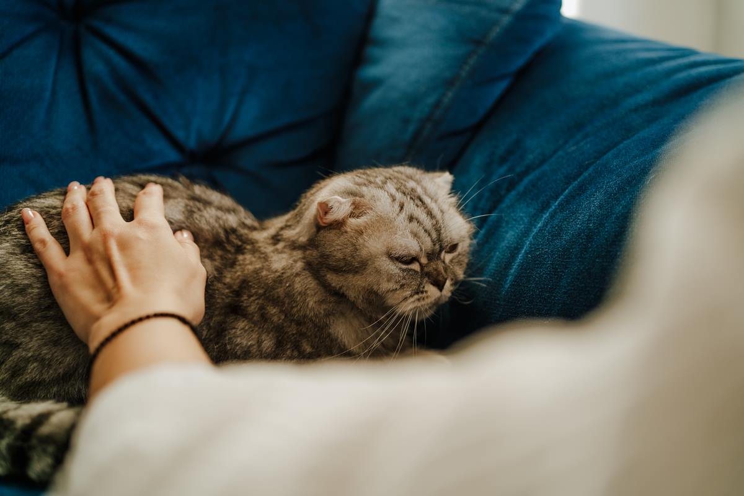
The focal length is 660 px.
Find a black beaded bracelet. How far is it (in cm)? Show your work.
Pixel: (131, 323)
Edge pixels: (90, 353), (183, 317)
Size in the image = √((183 − 90)² + (353 − 317)²) = 100 px
Physical size ≈ 6.0 cm
Distance = focal length × physical size ÷ size in the image = 660 × 6.0 ÷ 100 = 39.6 cm
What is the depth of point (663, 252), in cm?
27.4
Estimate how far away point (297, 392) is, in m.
0.295
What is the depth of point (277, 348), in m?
0.574
